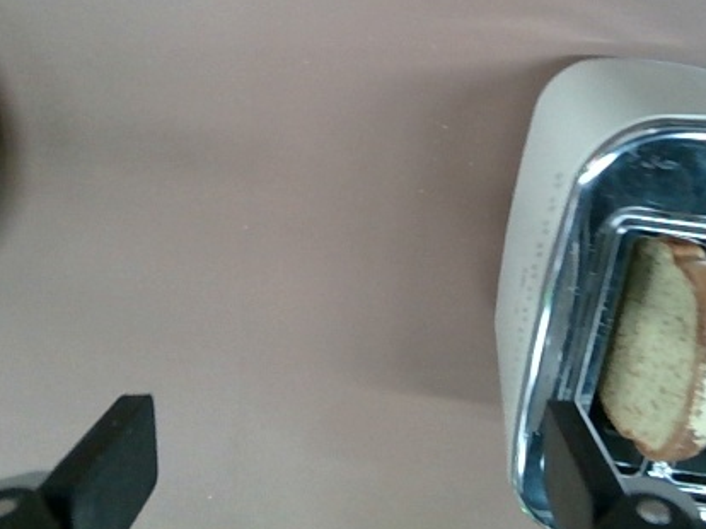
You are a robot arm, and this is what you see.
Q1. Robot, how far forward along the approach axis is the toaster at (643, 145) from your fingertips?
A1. approximately 13.3 cm

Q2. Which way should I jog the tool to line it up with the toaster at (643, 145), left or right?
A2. right

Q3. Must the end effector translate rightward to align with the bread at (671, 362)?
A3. yes

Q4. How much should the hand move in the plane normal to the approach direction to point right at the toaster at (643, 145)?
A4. right: 11.9 cm, then up: 5.7 cm

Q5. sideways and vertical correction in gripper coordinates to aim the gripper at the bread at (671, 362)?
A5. right: 13.3 cm, then down: 4.0 cm

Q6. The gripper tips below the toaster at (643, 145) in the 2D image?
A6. yes

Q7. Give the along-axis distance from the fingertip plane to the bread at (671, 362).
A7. approximately 12.6 cm

